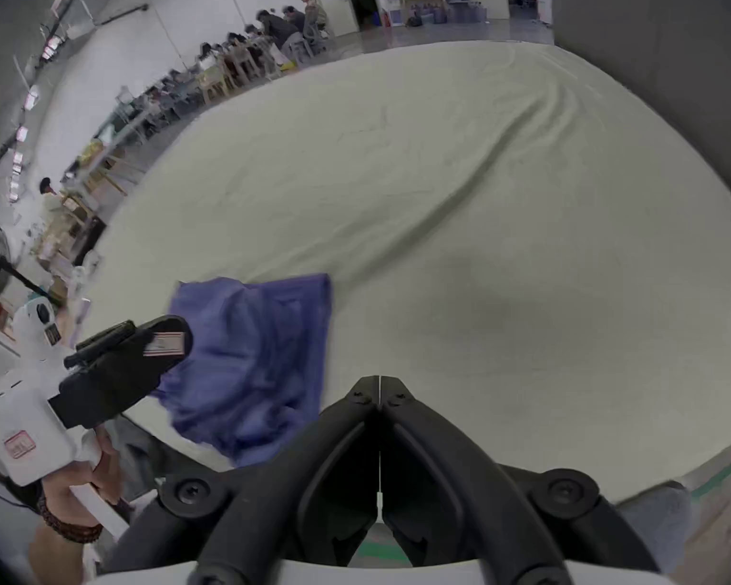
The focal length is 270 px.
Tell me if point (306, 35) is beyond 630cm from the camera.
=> Nope.
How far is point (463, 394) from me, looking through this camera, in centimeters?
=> Looks like 22.5cm.
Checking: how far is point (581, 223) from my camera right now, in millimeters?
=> Estimated at 262mm.
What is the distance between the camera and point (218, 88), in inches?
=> Close to 153.3in.
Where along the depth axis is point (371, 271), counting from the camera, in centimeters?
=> Depth: 31.4cm.
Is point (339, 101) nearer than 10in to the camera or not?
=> Nope.
